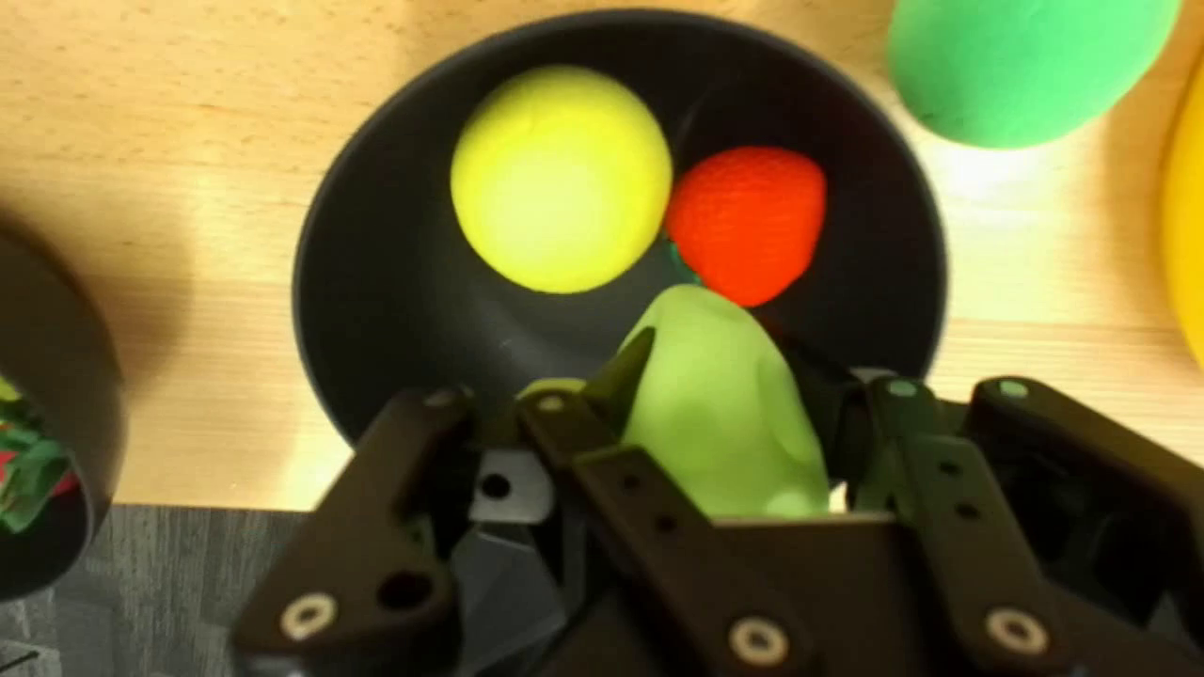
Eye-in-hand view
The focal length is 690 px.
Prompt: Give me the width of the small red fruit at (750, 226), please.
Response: about 44 millimeters

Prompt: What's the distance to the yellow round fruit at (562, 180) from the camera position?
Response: about 166 millimeters

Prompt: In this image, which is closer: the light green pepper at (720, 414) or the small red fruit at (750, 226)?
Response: the light green pepper

